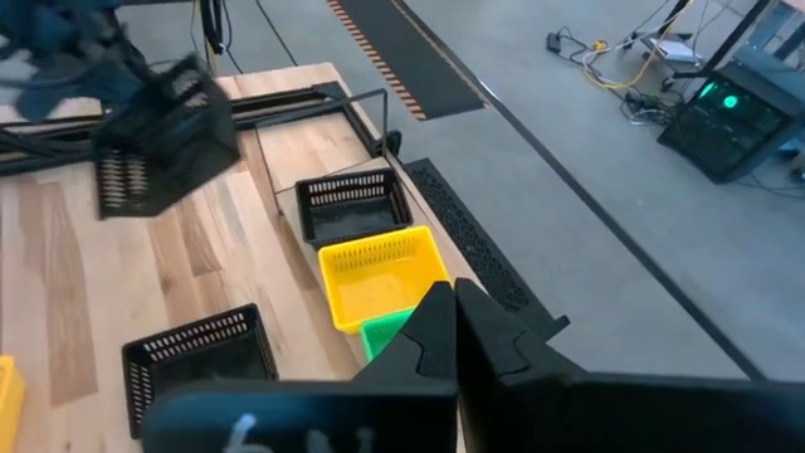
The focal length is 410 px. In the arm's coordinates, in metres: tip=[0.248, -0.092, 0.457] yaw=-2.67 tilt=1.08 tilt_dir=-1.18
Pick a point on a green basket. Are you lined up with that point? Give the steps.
Green basket: at (379, 329)
Spot straight below the gripper: below the image
Gap right in the image ≈ 0.005 m
Gap up in the image ≈ 0.176 m
Image right, in the arm's axes = (cos(yaw), sin(yaw)) = (cos(-2.67), sin(-2.67)) = (-0.891, -0.454)
Image up, in the arm's axes = (-sin(yaw), cos(yaw)) = (0.454, -0.891)
Move = gap right * image right + gap up * image up = 0.005 * (-0.891, -0.454) + 0.176 * (0.454, -0.891) = (0.075, -0.159) m
Goal = tip + move = (0.248, -0.092) + (0.075, -0.159) = (0.323, -0.251) m
Distance to move = sqrt(0.075^2 + (-0.159)^2) = 0.176 m
Lined up (within 0.02 m)? 0.176 >= 0.02, so no
